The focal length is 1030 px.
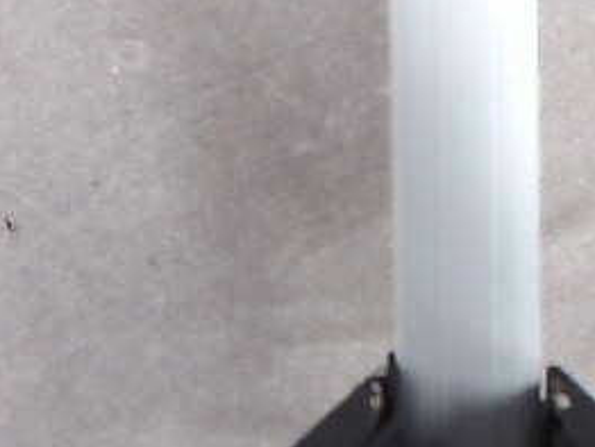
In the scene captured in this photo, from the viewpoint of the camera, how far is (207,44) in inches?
14.24

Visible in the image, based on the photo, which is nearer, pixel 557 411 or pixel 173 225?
pixel 557 411

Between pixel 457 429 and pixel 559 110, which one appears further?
pixel 559 110

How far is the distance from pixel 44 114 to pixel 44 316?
0.068 m

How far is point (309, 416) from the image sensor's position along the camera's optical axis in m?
0.320

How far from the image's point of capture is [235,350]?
329mm

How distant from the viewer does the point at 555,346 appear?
0.319 m

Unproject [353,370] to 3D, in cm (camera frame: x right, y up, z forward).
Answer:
(1.7, -4.6, 32.3)

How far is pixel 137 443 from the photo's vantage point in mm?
323

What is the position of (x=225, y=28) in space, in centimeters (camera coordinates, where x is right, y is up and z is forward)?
(-2.4, 6.7, 36.3)

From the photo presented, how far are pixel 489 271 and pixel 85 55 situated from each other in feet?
0.897

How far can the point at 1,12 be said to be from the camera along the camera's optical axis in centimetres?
37.2

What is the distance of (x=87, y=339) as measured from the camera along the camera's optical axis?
335 mm

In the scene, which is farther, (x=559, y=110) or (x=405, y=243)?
(x=559, y=110)

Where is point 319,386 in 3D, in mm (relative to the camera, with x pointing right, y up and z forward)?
(7, -50, 323)

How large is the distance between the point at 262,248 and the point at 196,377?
45 millimetres

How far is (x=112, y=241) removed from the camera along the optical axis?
344mm

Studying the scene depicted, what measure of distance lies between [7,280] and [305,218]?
3.68 inches

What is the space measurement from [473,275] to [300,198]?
22.7 centimetres

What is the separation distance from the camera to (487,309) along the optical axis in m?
0.115

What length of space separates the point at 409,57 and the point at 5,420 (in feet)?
0.809
